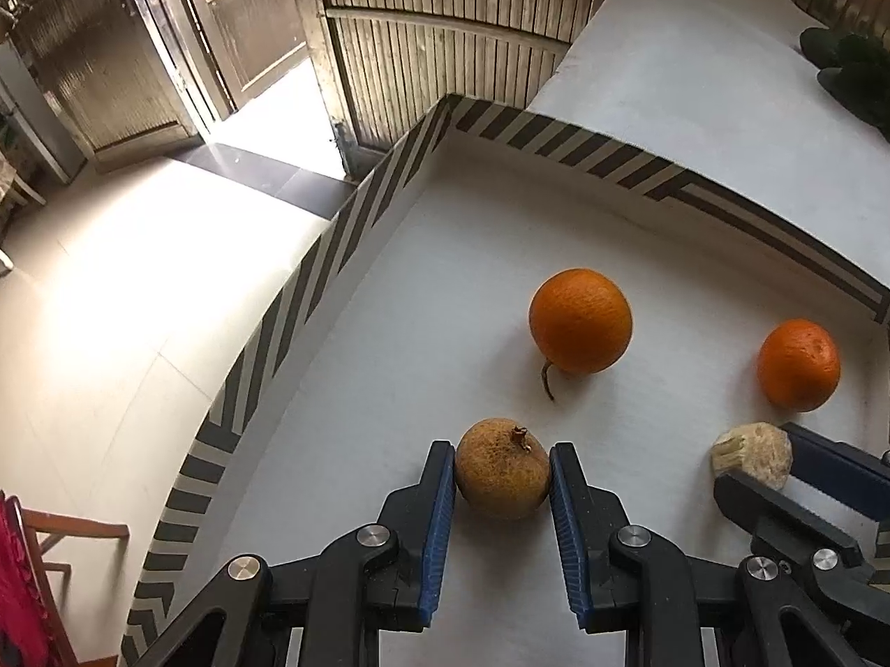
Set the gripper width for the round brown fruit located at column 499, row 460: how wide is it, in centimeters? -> 2.4 centimeters
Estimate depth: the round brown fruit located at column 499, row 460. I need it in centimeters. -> 10.6 centimeters
